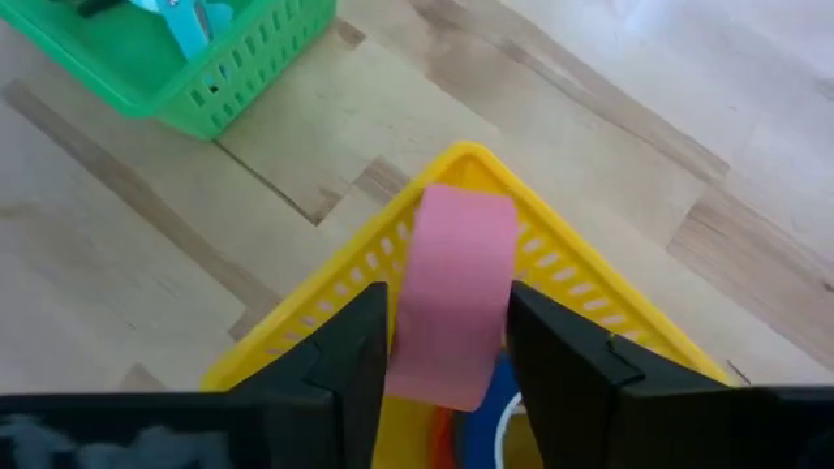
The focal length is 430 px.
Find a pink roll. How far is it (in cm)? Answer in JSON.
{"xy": [461, 248], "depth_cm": 9.5}
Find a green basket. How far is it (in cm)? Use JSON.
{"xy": [117, 50], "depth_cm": 19.9}
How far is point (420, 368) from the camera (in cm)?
9.7
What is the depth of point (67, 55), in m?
0.139
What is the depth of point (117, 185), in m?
0.188
